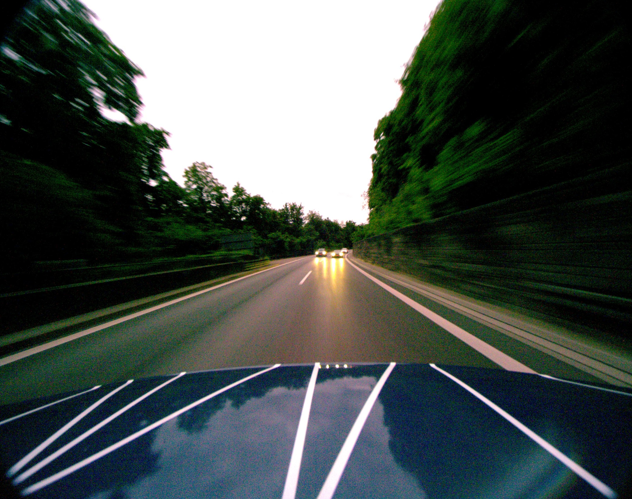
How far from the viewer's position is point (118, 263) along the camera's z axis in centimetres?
1337

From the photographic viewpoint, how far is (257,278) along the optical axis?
13.4 m

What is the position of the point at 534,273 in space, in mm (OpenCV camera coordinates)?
(4219, 461, 4292)

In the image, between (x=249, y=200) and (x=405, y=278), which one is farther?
(x=249, y=200)

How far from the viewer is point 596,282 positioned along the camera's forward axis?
10.8 feet

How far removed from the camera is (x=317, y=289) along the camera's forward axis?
9127 millimetres

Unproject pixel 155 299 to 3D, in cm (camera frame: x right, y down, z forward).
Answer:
(-535, 168, 748)

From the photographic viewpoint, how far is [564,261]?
377 cm

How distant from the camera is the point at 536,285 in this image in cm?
422

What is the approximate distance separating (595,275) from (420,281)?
20.7 ft

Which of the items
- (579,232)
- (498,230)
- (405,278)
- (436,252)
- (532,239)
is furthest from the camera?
(405,278)

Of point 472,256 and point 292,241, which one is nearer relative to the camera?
point 472,256

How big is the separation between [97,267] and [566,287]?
54.3ft

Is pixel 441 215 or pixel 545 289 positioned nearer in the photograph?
pixel 545 289

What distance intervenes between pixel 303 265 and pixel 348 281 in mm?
11560

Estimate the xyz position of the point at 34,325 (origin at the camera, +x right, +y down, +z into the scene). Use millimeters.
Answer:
(-5558, 1505, 4445)

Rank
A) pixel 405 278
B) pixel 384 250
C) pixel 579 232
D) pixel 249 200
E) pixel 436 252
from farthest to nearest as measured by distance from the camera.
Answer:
pixel 249 200
pixel 384 250
pixel 405 278
pixel 436 252
pixel 579 232

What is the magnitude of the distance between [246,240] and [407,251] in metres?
16.0

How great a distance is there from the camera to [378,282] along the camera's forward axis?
10.5 metres

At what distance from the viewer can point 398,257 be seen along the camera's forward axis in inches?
492

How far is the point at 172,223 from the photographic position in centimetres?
2894

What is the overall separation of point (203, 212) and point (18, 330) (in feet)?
165

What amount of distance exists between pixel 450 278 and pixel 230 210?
184 feet
